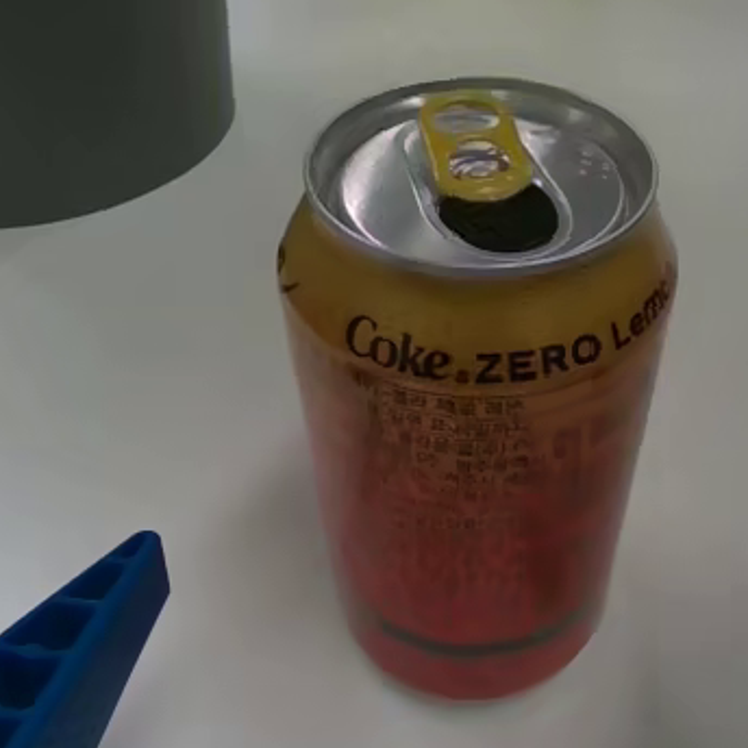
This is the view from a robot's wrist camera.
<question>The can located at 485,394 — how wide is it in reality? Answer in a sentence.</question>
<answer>The real width of the can located at 485,394 is roughly 6.2 cm.</answer>
